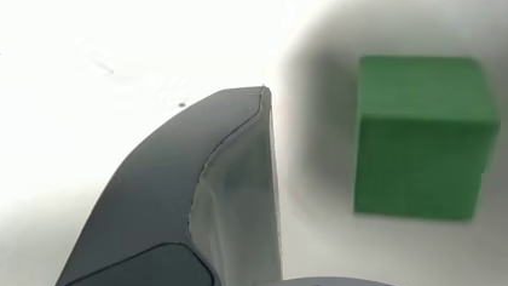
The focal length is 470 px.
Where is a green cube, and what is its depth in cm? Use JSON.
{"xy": [428, 116], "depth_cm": 13.5}
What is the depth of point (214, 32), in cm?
17.5
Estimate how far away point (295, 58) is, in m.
0.18
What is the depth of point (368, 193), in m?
0.15
